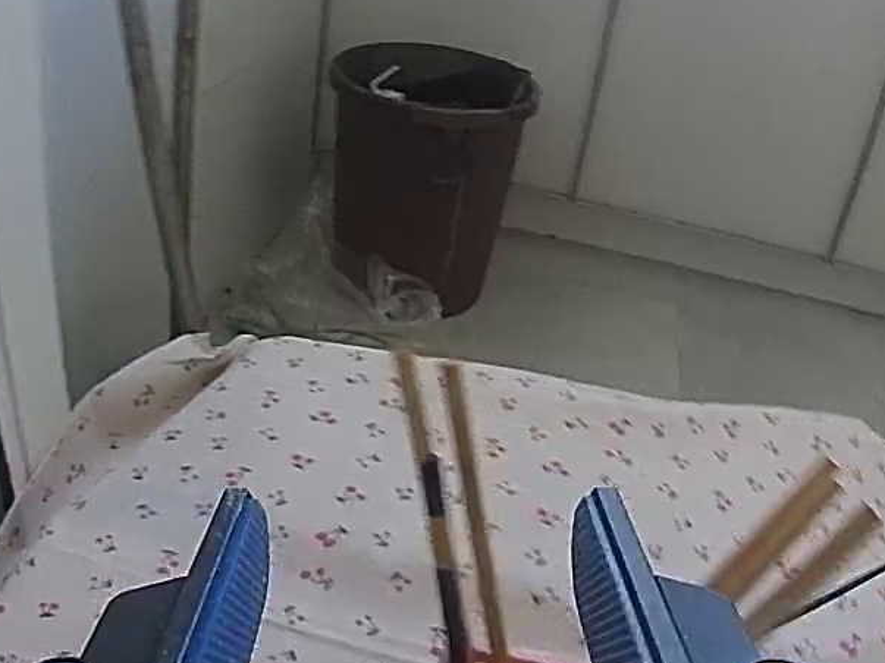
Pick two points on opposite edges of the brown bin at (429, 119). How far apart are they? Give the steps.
Actual size: about 20.8 cm
Opposite edges: (337, 145), (504, 196)
Size in the image = sqrt((504 - 337)^2 + (196 - 145)^2) = 175 px
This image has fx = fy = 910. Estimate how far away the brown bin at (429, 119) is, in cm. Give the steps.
Distance = focal length * actual size / size in the image = 910 * 20.8 / 175 = 108.2 cm
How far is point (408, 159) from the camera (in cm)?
102.4
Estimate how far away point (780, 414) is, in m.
0.628
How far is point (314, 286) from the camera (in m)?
1.069
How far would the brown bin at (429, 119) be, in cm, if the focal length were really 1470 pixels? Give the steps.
Distance = focal length * actual size / size in the image = 1470 * 20.8 / 175 = 174.7 cm
